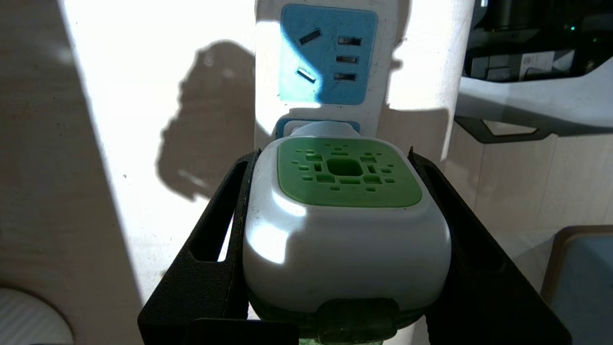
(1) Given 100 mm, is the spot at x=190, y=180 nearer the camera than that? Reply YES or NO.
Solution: NO
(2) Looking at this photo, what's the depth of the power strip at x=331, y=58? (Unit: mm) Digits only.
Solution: 130
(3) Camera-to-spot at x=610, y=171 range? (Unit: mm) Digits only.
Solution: 971
